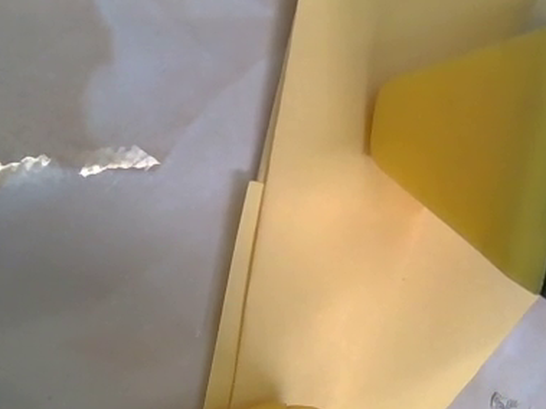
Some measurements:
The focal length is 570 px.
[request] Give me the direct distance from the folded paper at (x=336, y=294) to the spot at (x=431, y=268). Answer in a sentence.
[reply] The direct distance between the folded paper at (x=336, y=294) and the spot at (x=431, y=268) works out to 1.0 inches.
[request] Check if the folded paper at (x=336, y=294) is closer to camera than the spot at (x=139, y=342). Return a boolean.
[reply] false
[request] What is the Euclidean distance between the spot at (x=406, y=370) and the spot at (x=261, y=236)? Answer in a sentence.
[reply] The segment joining the spot at (x=406, y=370) and the spot at (x=261, y=236) has a length of 1.8 inches.
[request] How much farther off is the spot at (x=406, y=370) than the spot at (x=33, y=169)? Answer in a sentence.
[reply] The range offset of the spot at (x=406, y=370) beyond the spot at (x=33, y=169) is 1.7 inches.
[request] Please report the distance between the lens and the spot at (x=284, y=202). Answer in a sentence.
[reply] The camera is separated from the spot at (x=284, y=202) by 3.6 inches.
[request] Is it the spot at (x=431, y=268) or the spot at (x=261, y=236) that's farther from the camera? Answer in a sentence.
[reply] For the spot at (x=431, y=268) versus the spot at (x=261, y=236), the deeper object is the spot at (x=431, y=268).
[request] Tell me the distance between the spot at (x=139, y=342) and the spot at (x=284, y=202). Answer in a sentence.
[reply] The straight-line distance between the spot at (x=139, y=342) and the spot at (x=284, y=202) is 1.2 inches.
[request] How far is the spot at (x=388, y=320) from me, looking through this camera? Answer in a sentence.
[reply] The spot at (x=388, y=320) appears at a camera distance of 4.3 inches.
